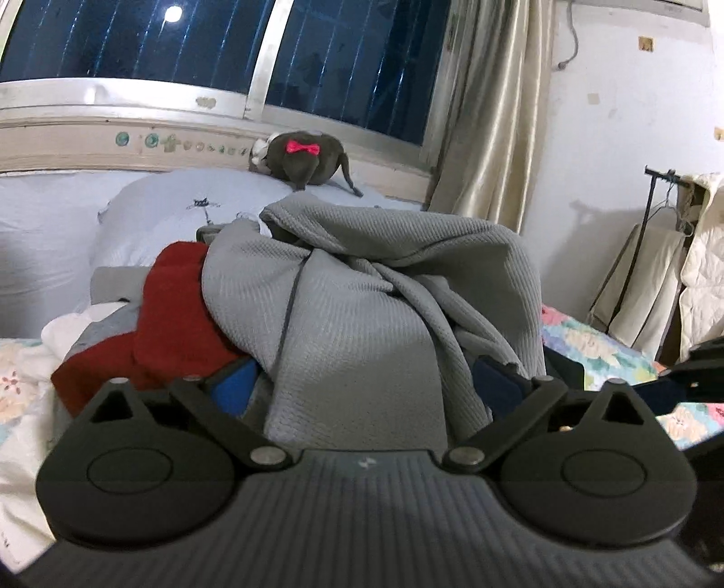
The spot at <352, 167> sits 0.871 metres from the camera.
Between the spot at <559, 202> and the spot at <348, 60>, the greater distance from the camera belongs to the spot at <559, 202>.
Weighing the spot at <643, 277> against the spot at <598, 174> for camera distance, the nearer is the spot at <643, 277>.
